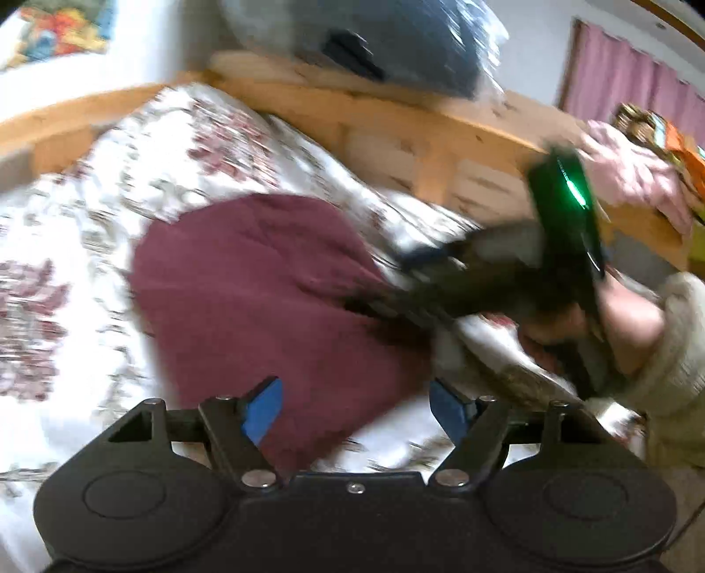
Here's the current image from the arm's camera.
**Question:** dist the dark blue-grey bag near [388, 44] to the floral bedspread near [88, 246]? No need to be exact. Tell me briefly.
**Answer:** 41 centimetres or so.

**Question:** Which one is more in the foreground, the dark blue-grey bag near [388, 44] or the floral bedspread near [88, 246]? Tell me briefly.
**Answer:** The floral bedspread, it seems.

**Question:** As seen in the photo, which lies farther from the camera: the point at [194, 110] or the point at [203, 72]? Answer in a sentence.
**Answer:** The point at [203, 72] lies farther out.

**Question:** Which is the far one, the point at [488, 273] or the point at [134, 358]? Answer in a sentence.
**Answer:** The point at [134, 358] is further away.

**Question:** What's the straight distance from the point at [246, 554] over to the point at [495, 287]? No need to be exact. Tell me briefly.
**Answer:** Close to 17 centimetres.

